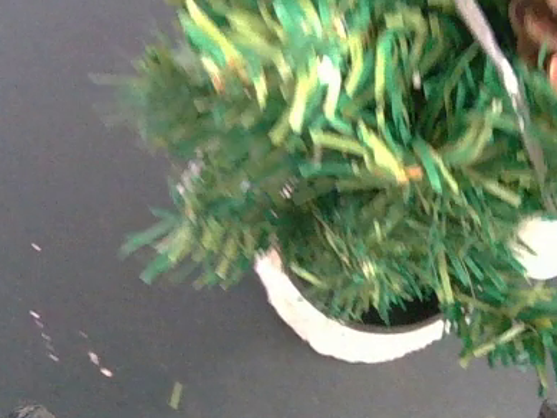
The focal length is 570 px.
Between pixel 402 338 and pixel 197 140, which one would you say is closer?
pixel 197 140

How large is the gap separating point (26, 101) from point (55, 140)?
0.039 m

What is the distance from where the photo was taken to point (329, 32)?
0.331 ft

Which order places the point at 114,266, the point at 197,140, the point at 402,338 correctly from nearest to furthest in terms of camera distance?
the point at 197,140, the point at 402,338, the point at 114,266

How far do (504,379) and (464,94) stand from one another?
24.1 cm

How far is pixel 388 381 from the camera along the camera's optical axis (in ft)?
0.971

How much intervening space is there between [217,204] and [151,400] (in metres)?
0.169

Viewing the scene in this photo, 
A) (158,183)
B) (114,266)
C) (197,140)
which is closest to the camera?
(197,140)

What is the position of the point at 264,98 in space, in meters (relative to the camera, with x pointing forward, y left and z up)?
(0.098, 0.002, 0.019)

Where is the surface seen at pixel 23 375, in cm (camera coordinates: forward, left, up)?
(28.9, 13.1, -8.6)

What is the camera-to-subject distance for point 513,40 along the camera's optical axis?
10.8 centimetres

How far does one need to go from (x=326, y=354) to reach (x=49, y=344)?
0.147 metres

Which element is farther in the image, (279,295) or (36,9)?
(36,9)

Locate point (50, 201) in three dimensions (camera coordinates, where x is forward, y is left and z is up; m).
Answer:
(0.341, 0.136, 0.004)

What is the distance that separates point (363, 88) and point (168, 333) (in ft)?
0.753

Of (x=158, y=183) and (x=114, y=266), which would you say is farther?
(x=158, y=183)

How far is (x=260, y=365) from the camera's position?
29.7 centimetres

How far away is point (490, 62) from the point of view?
4.02 inches

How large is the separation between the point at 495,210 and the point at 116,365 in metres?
0.229

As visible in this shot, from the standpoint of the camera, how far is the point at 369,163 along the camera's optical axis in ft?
0.341

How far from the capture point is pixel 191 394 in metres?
0.288

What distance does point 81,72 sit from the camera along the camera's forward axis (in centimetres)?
39.3

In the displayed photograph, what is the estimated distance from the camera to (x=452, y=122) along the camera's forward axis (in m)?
0.106
